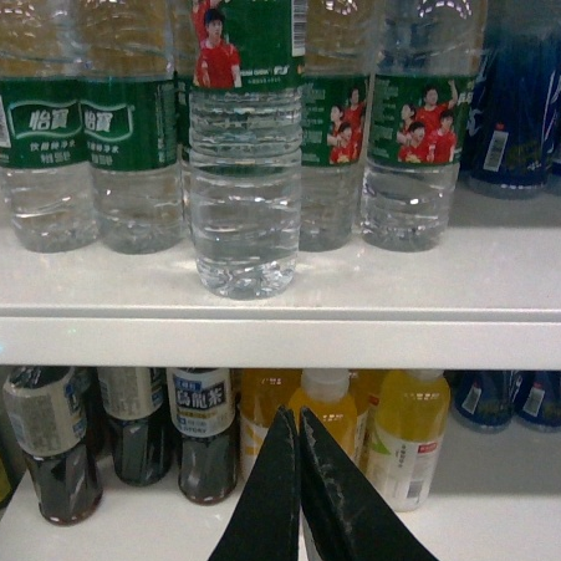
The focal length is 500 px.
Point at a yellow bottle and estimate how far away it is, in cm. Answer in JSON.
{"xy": [411, 419], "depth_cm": 46.1}
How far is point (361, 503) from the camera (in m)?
0.072
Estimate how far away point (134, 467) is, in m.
0.533
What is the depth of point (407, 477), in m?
0.487
